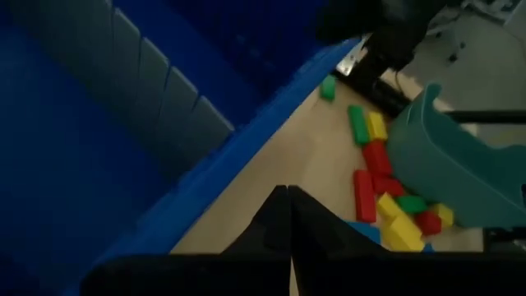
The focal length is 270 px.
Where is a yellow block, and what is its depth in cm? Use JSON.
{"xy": [375, 119], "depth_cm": 53.4}
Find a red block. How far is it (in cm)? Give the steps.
Pixel: (364, 191)
Opposite edges: (363, 170), (366, 222)
Size in pixels = √((366 - 363)² + (222 - 170)²) = 52 px
Real size ≈ 9.1 cm
Distance from the camera = focal length · real size / size in pixels = 270 · 9.1 / 52 = 47.2 cm
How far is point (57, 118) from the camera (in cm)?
31.4
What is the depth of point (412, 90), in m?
0.670
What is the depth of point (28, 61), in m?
0.328
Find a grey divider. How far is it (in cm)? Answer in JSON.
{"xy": [154, 61], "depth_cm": 21.4}
